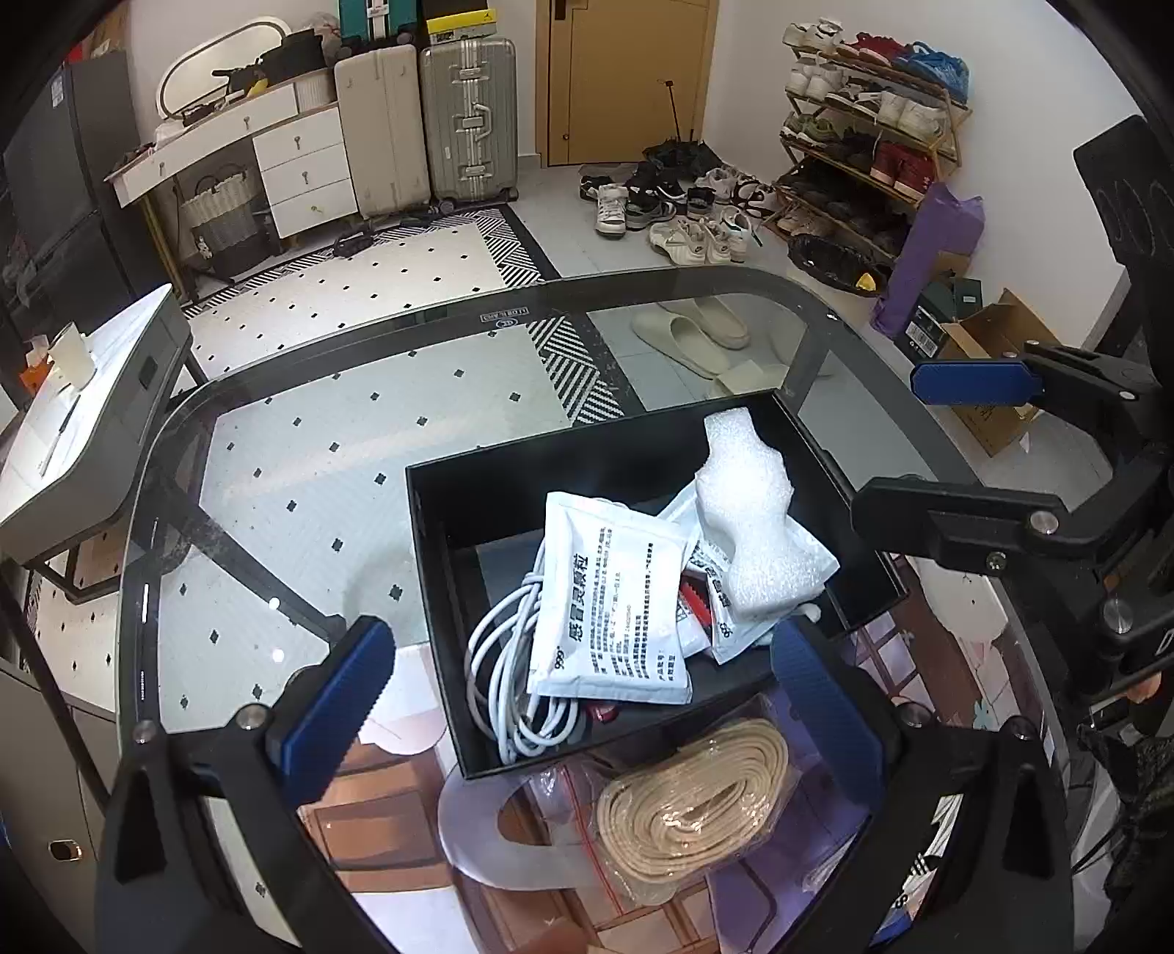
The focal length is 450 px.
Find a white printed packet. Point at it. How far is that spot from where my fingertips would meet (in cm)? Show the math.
Where the fingertips would meet: at (584, 605), depth ~ 13.1 cm
White printed packet: at (605, 634), depth ~ 16.7 cm
Ahead = object depth - fingertip depth = 16.7 - 13.1 = 3.6 cm
Right of the fingertips ~ 0.8 cm
Down from the fingertips ~ 2.2 cm
Straight-line distance = sqrt(ahead**2 + right**2 + down**2) = sqrt(3.6**2 + 0.8**2 + 2.2**2) = 4.3 cm
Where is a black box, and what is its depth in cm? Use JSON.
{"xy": [478, 505], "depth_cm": 20.0}
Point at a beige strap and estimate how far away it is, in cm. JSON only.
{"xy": [679, 816], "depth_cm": 14.3}
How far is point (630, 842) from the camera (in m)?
0.139
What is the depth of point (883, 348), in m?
1.132
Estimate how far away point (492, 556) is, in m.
0.226
